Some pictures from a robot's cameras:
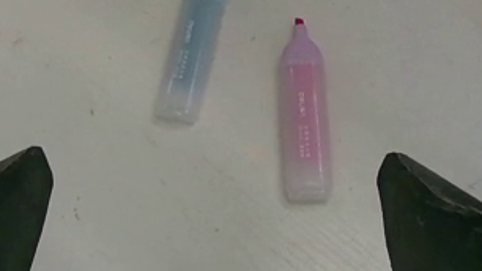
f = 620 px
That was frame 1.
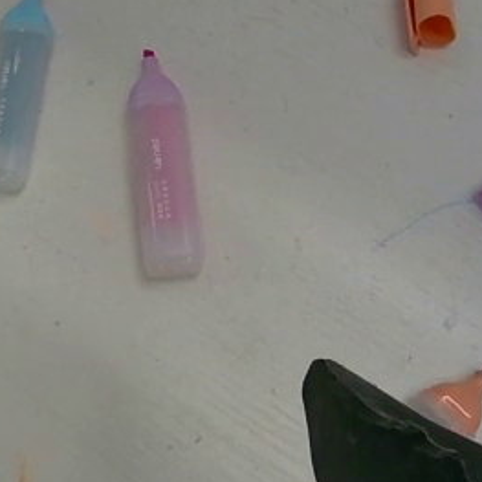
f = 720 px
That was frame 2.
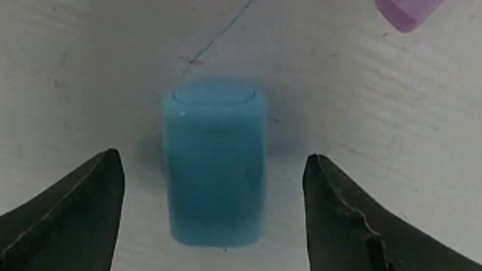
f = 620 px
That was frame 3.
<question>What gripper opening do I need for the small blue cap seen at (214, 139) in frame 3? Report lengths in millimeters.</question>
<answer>Probably around 23 mm.</answer>
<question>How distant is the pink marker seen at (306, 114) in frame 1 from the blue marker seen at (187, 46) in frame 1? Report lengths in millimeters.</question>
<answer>Just about 75 mm.</answer>
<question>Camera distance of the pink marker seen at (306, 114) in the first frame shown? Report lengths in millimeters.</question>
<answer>Looks like 324 mm.</answer>
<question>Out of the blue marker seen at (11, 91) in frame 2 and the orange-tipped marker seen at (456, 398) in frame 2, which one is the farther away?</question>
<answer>The blue marker, I'd say.</answer>
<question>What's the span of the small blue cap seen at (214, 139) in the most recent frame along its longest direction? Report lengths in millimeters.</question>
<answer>I'd say 41 mm.</answer>
